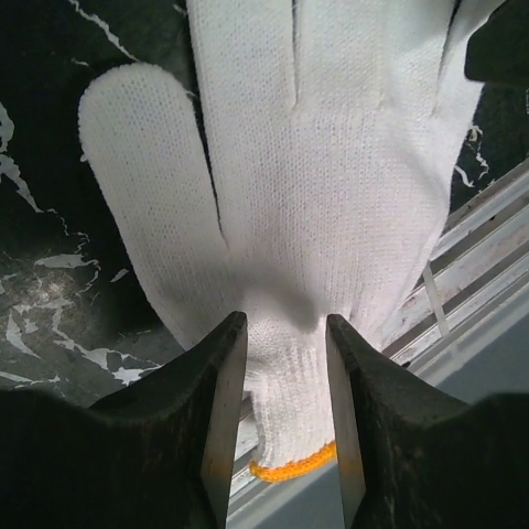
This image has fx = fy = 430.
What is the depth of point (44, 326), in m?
0.133
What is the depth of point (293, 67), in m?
0.125
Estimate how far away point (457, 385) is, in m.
0.249
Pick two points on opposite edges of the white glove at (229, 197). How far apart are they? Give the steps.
Physical size ≈ 12.2 cm
Endpoints: (88, 159), (430, 252)
Size in pixels = √((430 − 88)² + (252 − 159)²) = 354 px
